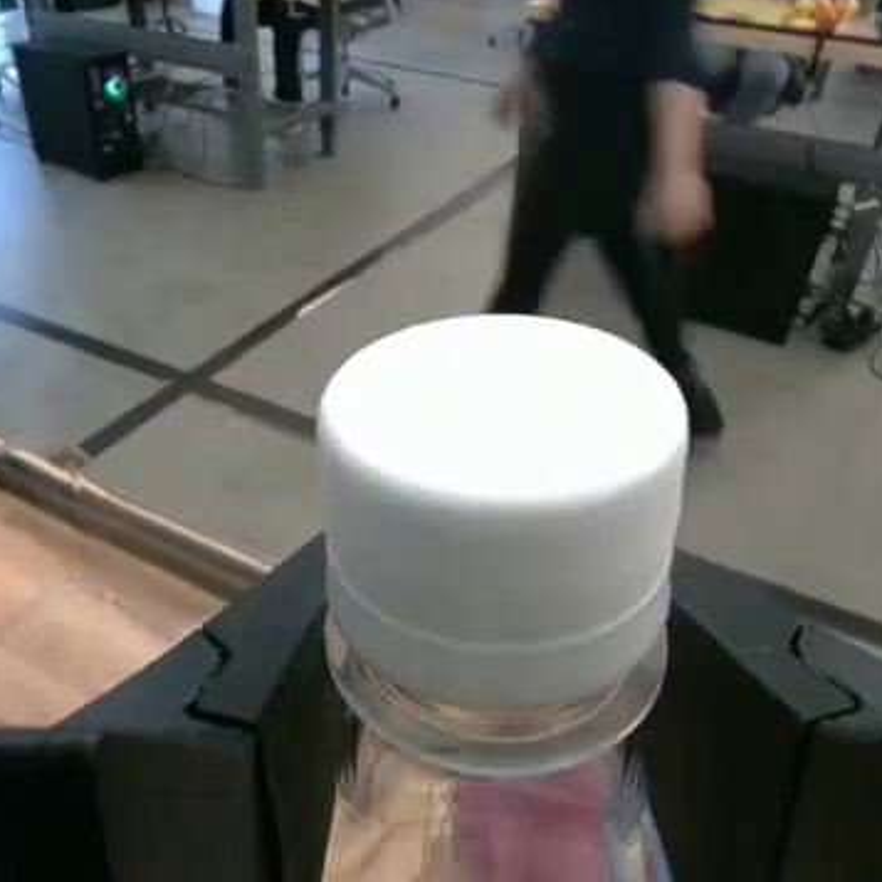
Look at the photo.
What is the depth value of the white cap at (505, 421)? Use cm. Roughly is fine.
That's 6 cm.
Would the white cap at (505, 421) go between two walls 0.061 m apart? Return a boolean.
true
